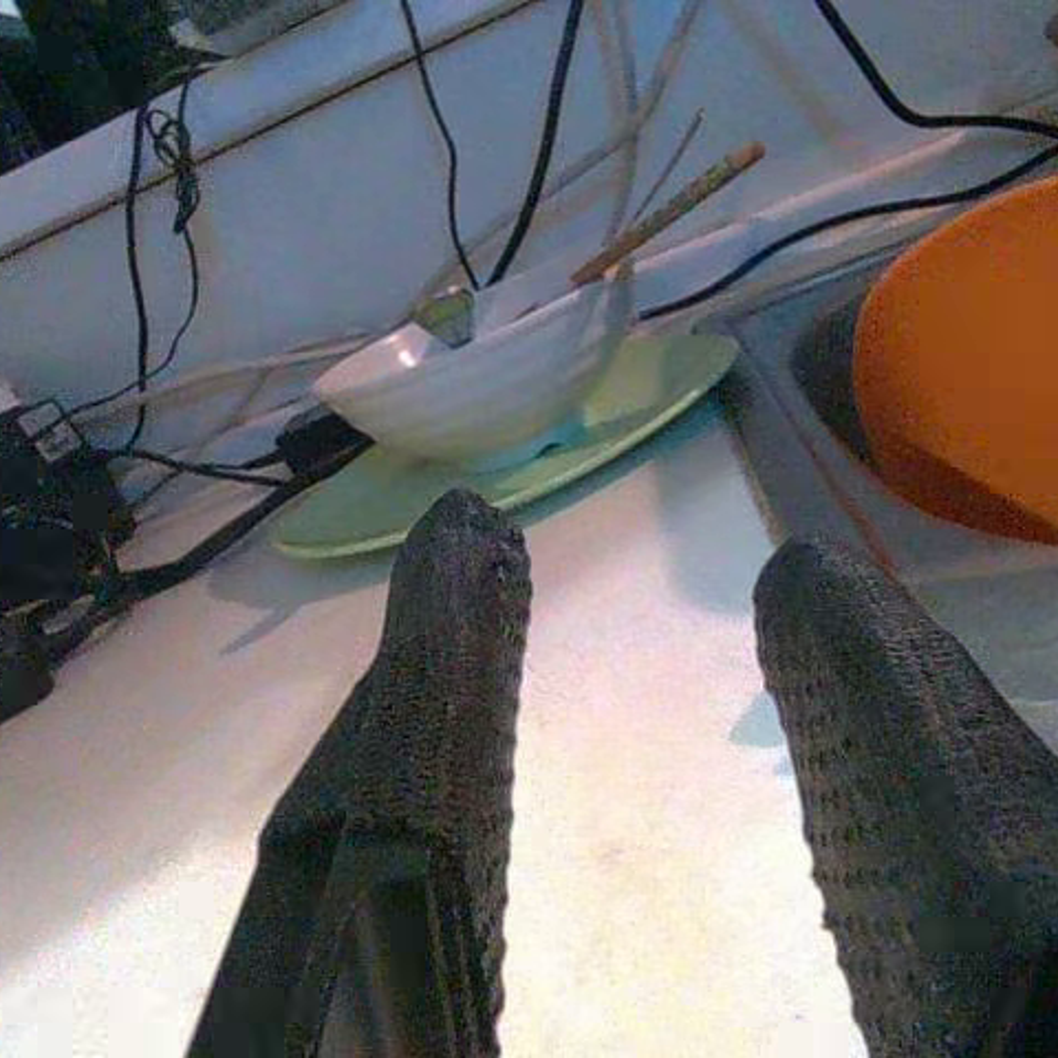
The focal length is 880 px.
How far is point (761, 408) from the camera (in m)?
0.347
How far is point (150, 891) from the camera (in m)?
0.229
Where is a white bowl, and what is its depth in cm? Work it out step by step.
Location: (481, 406)
Edges: (371, 436), (628, 319)
Apparent size = sqrt((628 - 371)^2 + (436 - 319)^2) = 282 px
Real size: about 11.9 cm
Distance from the camera = focal length * real size / apparent size = 880 * 11.9 / 282 = 37.1 cm
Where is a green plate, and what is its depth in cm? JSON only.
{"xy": [358, 512], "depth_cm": 41.1}
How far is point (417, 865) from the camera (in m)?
0.058
